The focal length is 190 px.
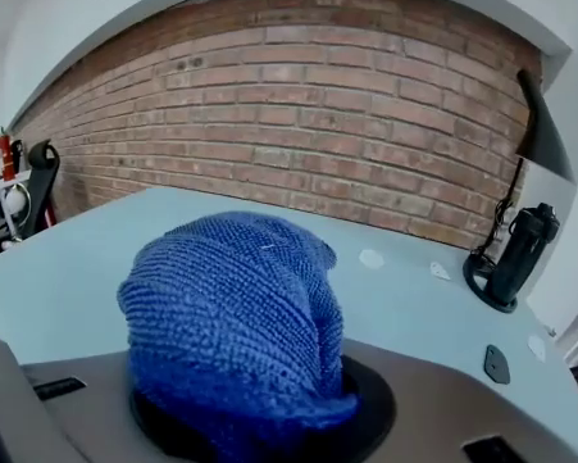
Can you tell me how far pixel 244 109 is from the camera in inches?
19.15

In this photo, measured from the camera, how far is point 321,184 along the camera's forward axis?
531 millimetres

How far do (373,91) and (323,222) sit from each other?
14.35 inches

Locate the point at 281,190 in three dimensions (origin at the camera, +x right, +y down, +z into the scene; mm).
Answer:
(-22, -122, 565)

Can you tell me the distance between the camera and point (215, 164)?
1.892 feet

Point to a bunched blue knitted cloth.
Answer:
(231, 312)

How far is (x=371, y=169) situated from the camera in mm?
486

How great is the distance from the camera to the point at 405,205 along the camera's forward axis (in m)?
0.503

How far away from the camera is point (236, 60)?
0.428 meters

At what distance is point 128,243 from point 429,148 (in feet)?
2.439

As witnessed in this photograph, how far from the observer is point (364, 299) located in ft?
0.951

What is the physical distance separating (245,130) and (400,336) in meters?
0.588

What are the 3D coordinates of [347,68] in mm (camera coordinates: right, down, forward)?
(156, -403, 391)

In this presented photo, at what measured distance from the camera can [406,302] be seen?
292 mm

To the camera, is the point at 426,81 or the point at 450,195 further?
the point at 450,195

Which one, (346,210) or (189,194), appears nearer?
(346,210)

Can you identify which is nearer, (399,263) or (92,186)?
(399,263)

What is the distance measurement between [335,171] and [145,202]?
1.888 ft
